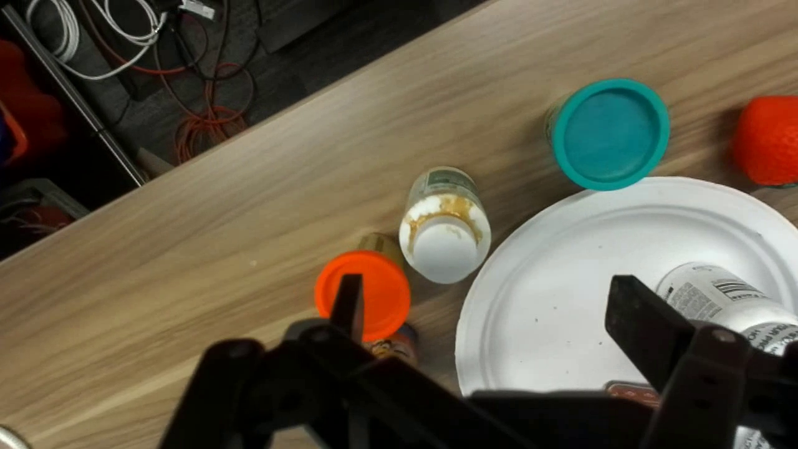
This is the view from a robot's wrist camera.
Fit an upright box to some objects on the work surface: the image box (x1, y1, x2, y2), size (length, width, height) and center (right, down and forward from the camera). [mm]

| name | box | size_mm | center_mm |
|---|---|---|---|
| white glue bottle | [399, 167, 491, 284] | [39, 37, 96] | [22, -8, 232] |

